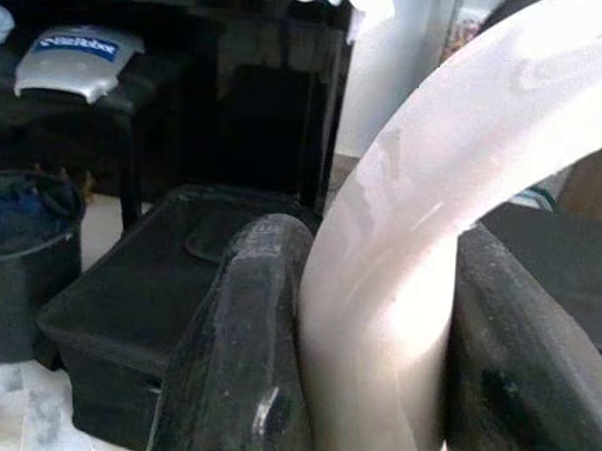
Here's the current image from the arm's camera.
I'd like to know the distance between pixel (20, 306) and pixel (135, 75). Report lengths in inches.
17.4 in.

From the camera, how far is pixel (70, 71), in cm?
85.9 cm.

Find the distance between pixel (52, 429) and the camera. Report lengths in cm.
85.4 cm.

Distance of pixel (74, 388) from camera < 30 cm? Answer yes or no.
No.

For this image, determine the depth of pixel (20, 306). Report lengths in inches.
34.4 in.

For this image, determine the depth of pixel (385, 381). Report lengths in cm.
6.4 cm.

